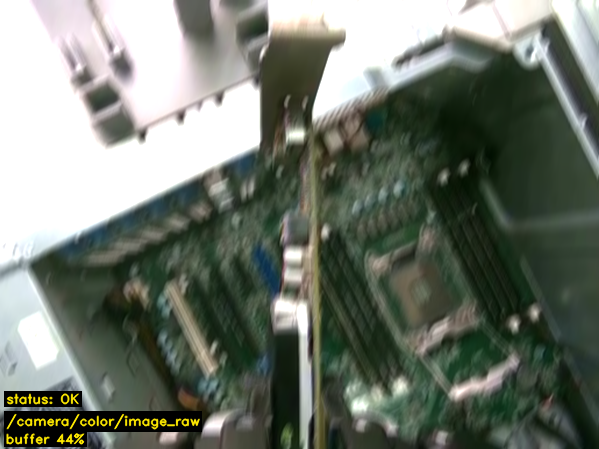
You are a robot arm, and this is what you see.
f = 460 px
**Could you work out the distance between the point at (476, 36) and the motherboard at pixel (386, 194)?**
That's roughly 159 mm.

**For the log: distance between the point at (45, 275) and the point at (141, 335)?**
Estimated: 129 mm.

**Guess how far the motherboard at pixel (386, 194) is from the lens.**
Its depth is about 415 mm.

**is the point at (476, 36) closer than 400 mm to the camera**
Yes

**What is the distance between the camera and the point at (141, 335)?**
The depth is 374 mm.

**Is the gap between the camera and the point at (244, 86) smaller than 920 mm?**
Yes

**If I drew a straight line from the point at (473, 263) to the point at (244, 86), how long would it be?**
It's about 267 mm.

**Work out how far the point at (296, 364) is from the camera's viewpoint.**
Estimated at 132 mm.

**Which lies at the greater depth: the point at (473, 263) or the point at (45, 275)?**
The point at (473, 263) sits farther back.

